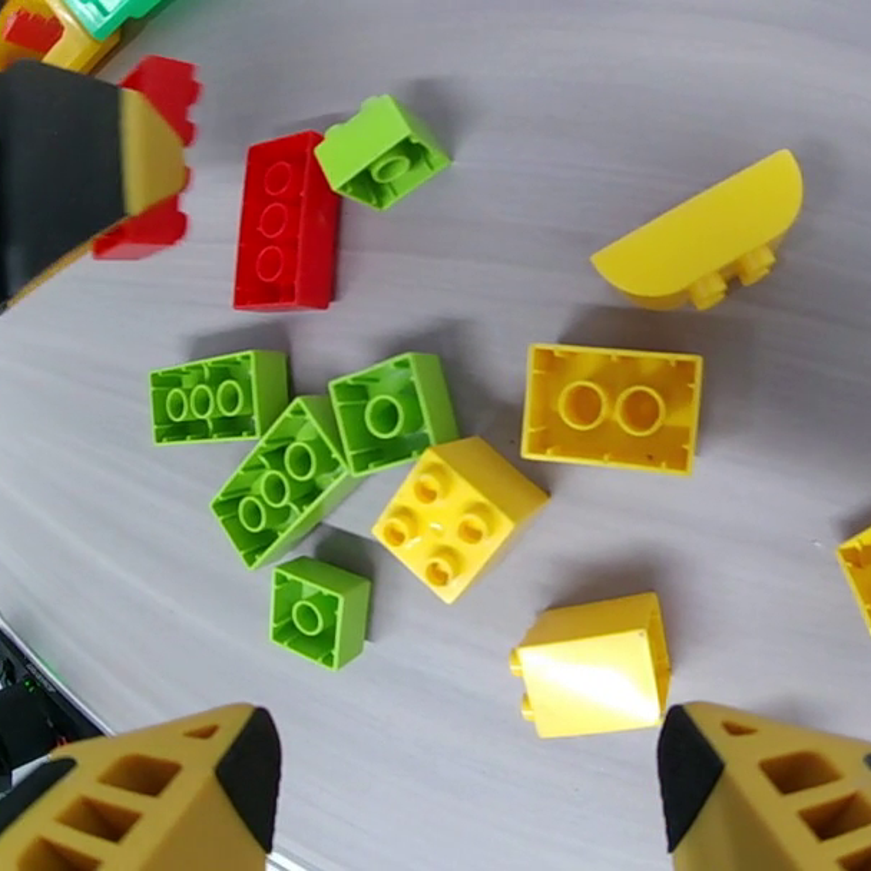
Query: If the photo were flipped upside down, which of the yellow lego at 460,506 or the yellow block at 724,234 would end up nearer the bottom edge? Format: JSON
Result: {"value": "the yellow block"}
Query: Which side edge of the image does the yellow block at 724,234 manage to be nearer to than the yellow lego at 460,506, left or right? Format: JSON
Result: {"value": "right"}
Query: If the picture were reflected across its vertical centre line, is the yellow block at 724,234 then to the left or right of the yellow lego at 460,506? Format: JSON
Result: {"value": "left"}
Query: If pixels are streamed from the bottom row upward, does the yellow lego at 460,506 arrive after the yellow block at 724,234? Format: JSON
Result: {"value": "no"}
